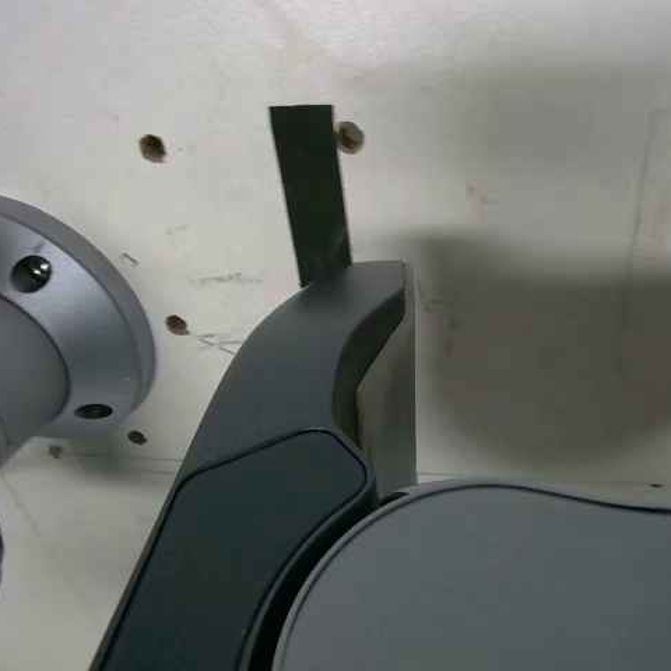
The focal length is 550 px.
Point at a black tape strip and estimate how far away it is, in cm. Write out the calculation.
Position in the image: (311, 195)
Edges: (285, 197), (341, 190)
Apparent span = sqrt((341 - 285)**2 + (197 - 190)**2) = 56 px
Actual span ~ 1.9 cm
Depth = focal length * actual span / apparent span = 550 * 1.9 / 56 = 18.7 cm
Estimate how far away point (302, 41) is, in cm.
15.5
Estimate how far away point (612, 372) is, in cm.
20.0
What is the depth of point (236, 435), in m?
0.076
